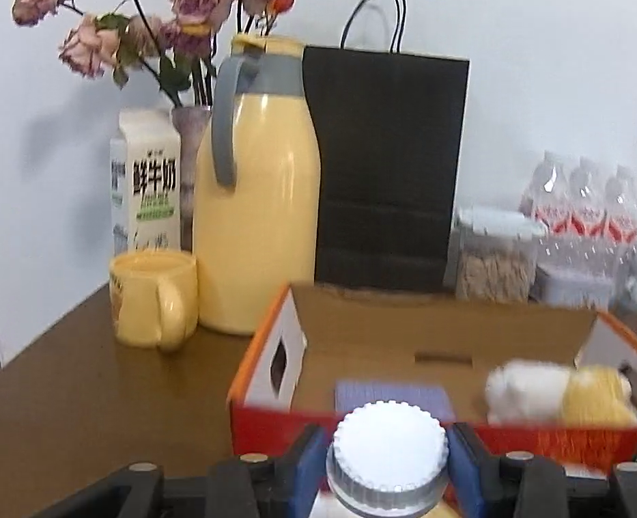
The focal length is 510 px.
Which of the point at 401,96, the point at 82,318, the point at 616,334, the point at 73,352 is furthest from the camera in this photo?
the point at 401,96

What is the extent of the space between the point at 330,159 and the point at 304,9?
24.9cm

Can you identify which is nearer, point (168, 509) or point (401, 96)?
point (168, 509)

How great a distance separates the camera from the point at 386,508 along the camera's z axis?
12.6 cm

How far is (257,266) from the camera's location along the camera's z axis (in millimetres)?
522

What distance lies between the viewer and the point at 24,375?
41.6 centimetres

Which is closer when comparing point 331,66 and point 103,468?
point 103,468

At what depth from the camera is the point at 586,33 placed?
2.153 feet

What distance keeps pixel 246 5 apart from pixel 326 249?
323 mm

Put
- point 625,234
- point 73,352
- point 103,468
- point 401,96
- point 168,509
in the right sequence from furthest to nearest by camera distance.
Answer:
1. point 625,234
2. point 401,96
3. point 73,352
4. point 103,468
5. point 168,509

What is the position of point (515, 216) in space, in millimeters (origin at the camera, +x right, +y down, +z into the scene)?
(277, -63, 683)

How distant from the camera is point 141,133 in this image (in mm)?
577

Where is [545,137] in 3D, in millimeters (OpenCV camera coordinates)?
(338, -192, 705)

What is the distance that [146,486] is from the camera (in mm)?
87

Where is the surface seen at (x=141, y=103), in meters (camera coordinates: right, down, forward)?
(-0.279, -0.244, 0.739)

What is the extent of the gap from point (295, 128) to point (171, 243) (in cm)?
22.6

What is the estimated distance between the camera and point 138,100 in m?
0.737

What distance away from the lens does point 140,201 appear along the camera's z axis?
0.587 m

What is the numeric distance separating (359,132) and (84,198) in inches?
18.37

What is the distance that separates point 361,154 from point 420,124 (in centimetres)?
8.2

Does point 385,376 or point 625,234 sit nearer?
point 385,376

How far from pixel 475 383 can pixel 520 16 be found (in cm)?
54.9

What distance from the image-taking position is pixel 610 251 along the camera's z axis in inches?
26.99
